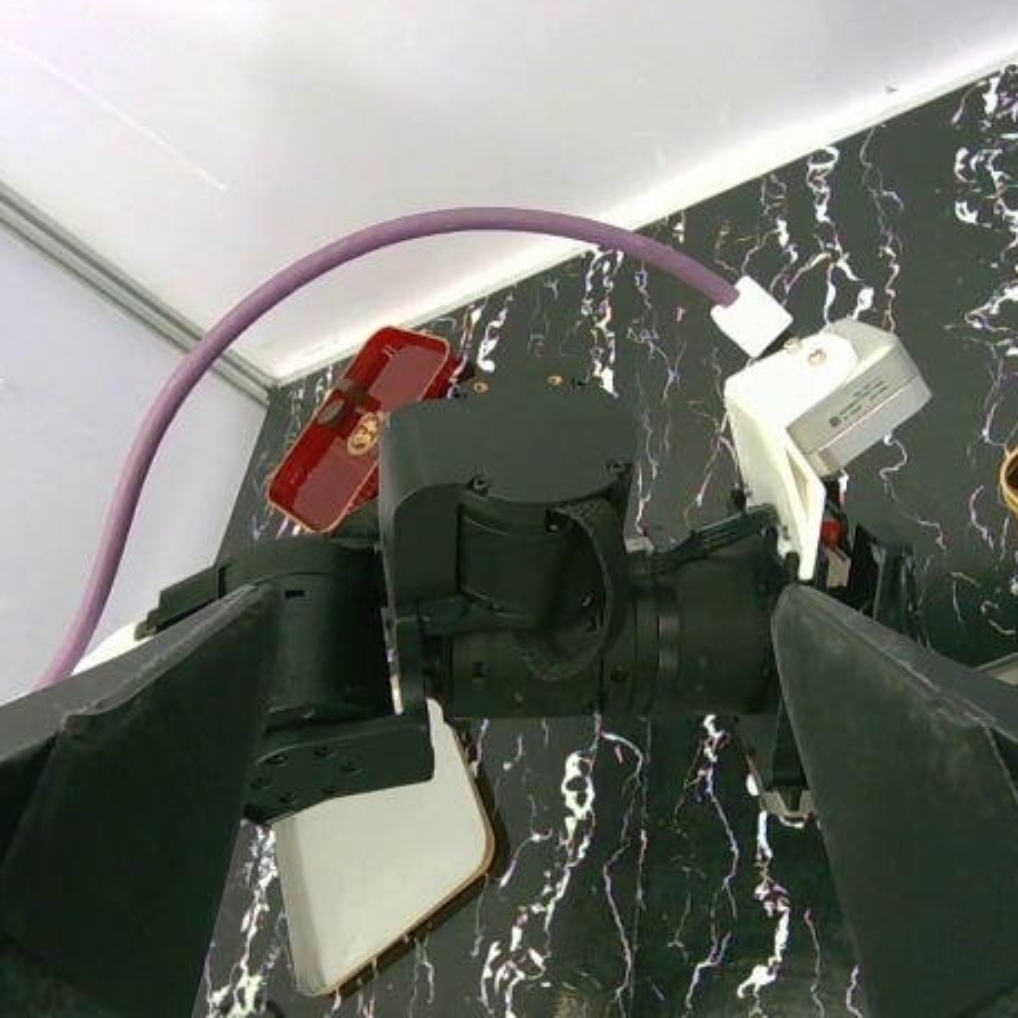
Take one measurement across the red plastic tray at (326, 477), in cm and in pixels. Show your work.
Real size ≈ 24.2 cm
Edges: (299, 520), (426, 334)
Size in the image = sqrt((426 - 299)^2 + (520 - 334)^2) = 225 px
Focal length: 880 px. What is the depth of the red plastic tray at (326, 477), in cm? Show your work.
Distance = focal length * real size / size in the image = 880 * 24.2 / 225 = 94.6 cm
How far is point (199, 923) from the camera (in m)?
0.115
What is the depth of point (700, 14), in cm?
68.3
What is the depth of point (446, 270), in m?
0.950
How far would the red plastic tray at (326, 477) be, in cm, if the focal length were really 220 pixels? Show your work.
Distance = focal length * real size / size in the image = 220 * 24.2 / 225 = 23.7 cm
